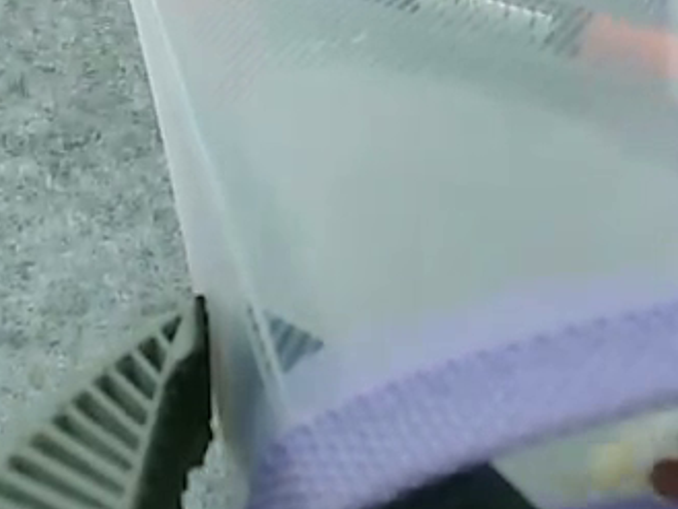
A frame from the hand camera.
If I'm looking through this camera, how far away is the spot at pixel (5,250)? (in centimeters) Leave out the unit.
25.7
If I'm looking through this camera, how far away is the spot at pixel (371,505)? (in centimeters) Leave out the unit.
8.7
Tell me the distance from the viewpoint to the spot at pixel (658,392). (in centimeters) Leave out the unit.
8.8
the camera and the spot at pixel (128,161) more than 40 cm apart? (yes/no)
No
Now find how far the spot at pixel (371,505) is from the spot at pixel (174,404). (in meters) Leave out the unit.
0.033
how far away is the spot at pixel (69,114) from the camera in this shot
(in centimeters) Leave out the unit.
25.5
